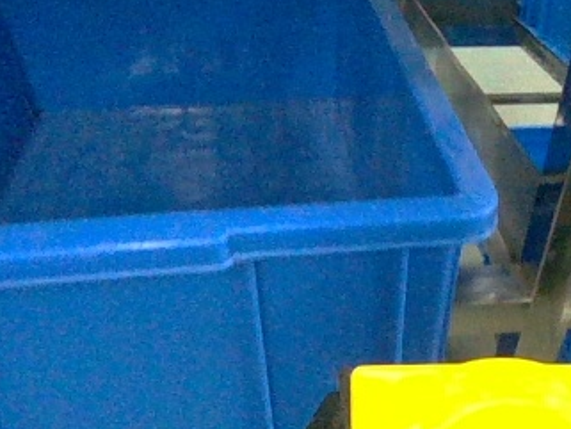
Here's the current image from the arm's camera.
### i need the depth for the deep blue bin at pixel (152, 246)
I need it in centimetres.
That's 28.5 centimetres.

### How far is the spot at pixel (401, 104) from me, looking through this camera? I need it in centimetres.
43.6 centimetres, roughly.

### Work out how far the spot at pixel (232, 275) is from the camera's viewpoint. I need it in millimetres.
304 millimetres, roughly.

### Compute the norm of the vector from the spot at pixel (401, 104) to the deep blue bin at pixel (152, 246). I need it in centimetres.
Just about 20.9 centimetres.

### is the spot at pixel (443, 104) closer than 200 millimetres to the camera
No

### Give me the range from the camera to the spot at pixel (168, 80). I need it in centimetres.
The camera is 76.4 centimetres from the spot at pixel (168, 80).

